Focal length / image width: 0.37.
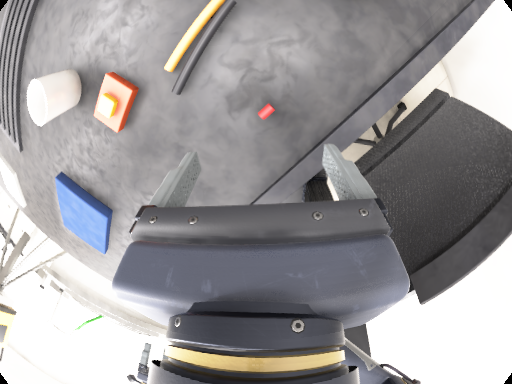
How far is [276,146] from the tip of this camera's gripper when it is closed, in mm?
154

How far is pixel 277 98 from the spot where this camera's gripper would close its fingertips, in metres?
0.14

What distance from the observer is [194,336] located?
0.03 m

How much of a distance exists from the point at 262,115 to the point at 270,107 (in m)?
0.02

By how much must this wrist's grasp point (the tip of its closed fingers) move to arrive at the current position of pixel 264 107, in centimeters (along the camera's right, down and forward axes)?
(0.9, -9.2, 9.6)

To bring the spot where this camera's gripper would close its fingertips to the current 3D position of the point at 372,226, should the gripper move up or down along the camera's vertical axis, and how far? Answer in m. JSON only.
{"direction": "down", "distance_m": 0.044}

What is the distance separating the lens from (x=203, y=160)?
325 mm

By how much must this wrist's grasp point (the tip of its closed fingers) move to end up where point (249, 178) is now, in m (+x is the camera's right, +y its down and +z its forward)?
(-0.016, 0.006, 0.186)

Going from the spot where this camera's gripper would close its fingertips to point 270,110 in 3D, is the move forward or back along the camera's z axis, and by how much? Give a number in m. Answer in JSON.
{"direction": "forward", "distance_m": 0.093}

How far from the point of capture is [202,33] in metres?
0.18

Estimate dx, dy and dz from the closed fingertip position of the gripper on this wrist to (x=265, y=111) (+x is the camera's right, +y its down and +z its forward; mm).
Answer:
(10, -85, 95)

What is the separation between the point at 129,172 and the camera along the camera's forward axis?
34.4 cm

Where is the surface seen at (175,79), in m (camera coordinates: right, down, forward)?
(-0.123, -0.171, 0.234)

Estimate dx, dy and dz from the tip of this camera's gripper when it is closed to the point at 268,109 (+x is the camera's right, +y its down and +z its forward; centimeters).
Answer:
(1.4, -8.7, 9.3)

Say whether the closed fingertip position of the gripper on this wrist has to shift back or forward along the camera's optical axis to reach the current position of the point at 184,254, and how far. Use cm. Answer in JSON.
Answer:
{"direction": "back", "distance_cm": 10.0}

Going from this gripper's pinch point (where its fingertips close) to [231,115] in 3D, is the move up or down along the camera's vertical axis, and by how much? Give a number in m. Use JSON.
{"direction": "up", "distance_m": 0.087}

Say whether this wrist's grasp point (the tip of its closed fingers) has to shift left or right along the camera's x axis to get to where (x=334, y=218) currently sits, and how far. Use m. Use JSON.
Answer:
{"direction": "right", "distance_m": 0.027}

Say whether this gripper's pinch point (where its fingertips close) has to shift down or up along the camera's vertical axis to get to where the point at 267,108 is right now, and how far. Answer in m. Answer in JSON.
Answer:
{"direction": "up", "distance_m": 0.089}
